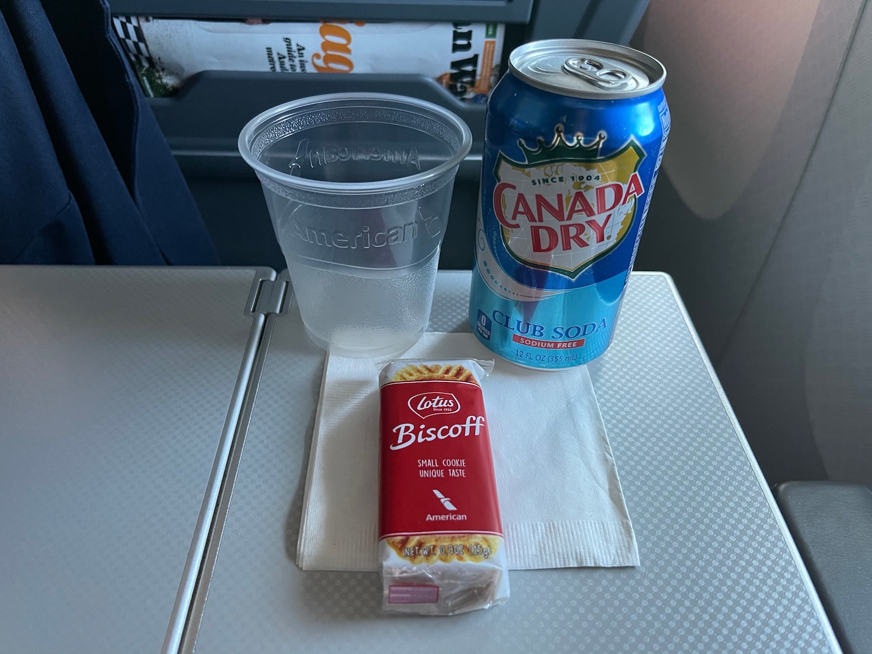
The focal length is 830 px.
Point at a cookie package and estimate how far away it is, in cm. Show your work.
Position in the image: (438, 492)
Opposite edges: (429, 361), (445, 614)
Apparent size = sqrt((445 - 429)^2 + (614 - 361)^2) = 254 px
Physical size: about 8.6 cm
Distance = focal length * physical size / apparent size = 830 * 8.6 / 254 = 28.1 cm
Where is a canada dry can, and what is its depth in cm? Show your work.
Position in the image: (563, 196)
Opposite edges: (529, 366), (594, 42)
Apparent size = sqrt((594 - 529)^2 + (366 - 42)^2) = 330 px
Physical size: about 11.9 cm
Distance = focal length * physical size / apparent size = 830 * 11.9 / 330 = 29.9 cm
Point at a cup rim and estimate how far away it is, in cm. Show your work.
Position in the image: (354, 186)
Opposite edges: (239, 147), (471, 144)
Apparent size = sqrt((471 - 239)^2 + (147 - 144)^2) = 232 px
Physical size: about 8.5 cm
Distance = focal length * physical size / apparent size = 830 * 8.5 / 232 = 30.4 cm
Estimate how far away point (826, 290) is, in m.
0.427
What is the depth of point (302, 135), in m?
0.365
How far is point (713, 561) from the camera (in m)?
0.286
